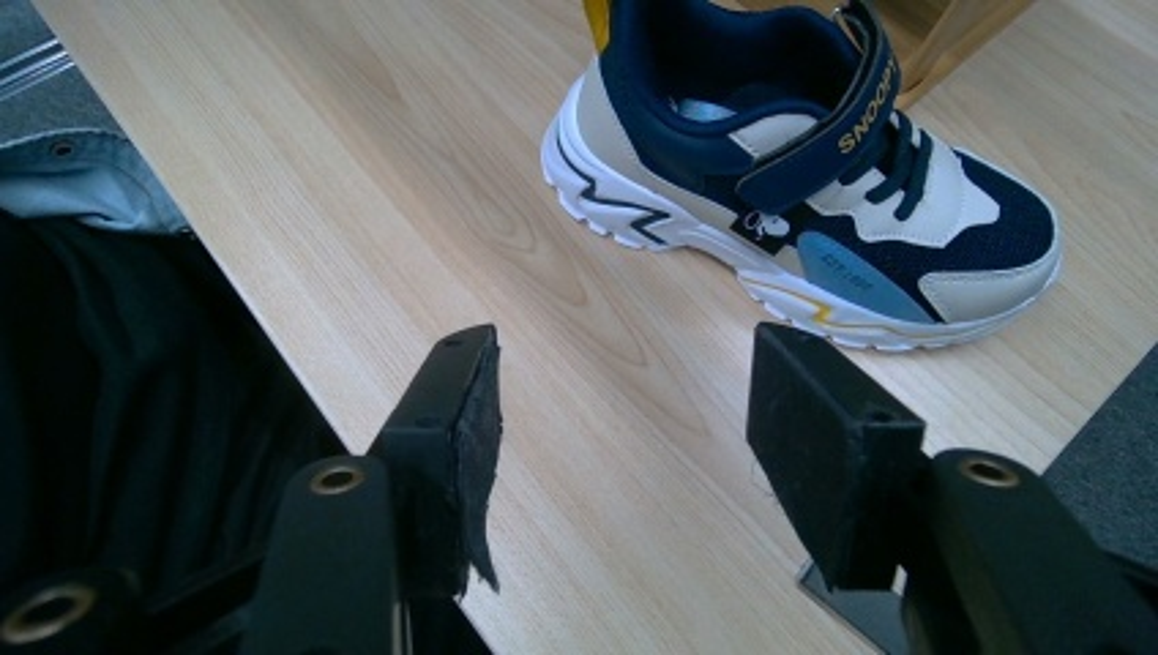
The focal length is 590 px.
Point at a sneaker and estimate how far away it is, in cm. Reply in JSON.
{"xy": [733, 148], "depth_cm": 20.5}
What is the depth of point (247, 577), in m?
0.064
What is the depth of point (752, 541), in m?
0.231
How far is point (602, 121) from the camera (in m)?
0.238
